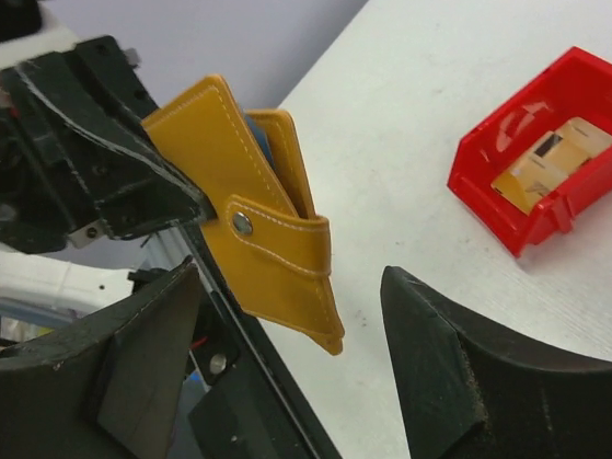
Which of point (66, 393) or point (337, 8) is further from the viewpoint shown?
point (337, 8)

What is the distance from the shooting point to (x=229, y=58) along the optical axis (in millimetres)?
782

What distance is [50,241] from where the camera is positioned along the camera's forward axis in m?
0.253

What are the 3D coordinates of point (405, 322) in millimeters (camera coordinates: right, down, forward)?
(27, 25, 116)

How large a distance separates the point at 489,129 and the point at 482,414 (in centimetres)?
43.6

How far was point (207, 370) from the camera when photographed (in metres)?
0.632

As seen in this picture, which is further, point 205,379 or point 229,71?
point 229,71

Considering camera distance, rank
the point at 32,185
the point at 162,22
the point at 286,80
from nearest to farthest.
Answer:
the point at 32,185 < the point at 162,22 < the point at 286,80

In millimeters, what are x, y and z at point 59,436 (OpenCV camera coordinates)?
(-35, 30, 61)

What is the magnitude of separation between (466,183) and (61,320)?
70.6cm

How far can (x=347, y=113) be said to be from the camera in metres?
0.697

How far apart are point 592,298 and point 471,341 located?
0.393 metres

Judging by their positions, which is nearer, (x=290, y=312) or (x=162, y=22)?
(x=290, y=312)

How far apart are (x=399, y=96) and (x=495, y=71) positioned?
137mm

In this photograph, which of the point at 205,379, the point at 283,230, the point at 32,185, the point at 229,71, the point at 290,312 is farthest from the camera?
the point at 229,71

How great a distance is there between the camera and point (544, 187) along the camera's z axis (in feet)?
1.485

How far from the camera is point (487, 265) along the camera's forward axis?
46.5 centimetres

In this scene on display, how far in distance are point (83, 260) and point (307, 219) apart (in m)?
0.830

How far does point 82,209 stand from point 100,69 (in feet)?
0.246

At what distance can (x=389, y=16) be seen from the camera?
29.07 inches

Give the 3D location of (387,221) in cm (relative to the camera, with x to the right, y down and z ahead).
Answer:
(10.6, -1.0, 56.5)

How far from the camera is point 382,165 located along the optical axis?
1.999 ft

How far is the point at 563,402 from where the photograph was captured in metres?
0.050
